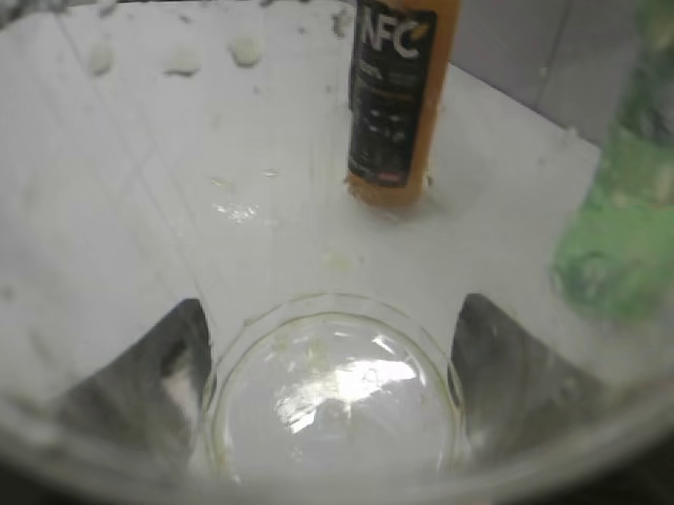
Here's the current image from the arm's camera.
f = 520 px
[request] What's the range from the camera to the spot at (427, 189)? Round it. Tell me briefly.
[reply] Close to 34 cm.
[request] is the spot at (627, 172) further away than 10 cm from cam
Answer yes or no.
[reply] Yes
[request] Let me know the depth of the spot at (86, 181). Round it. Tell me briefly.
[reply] 32 cm.
